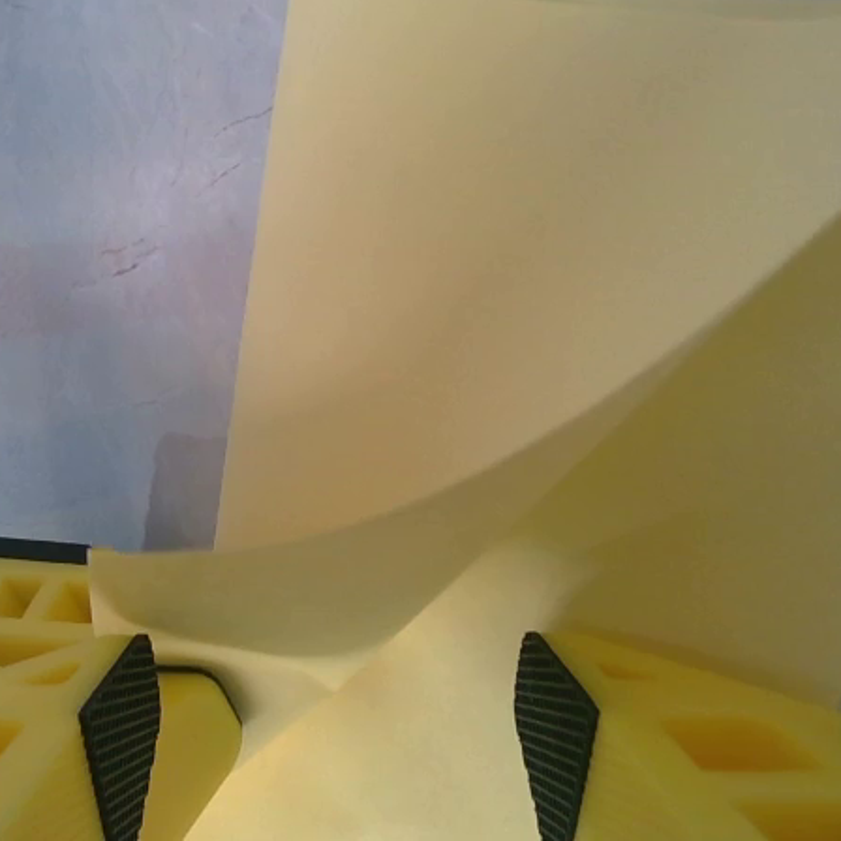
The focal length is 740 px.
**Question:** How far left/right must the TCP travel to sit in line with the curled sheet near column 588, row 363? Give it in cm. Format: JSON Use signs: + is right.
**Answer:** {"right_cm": 2.9}

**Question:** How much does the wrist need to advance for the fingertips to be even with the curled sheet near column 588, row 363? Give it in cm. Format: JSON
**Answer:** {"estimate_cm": 1.1}

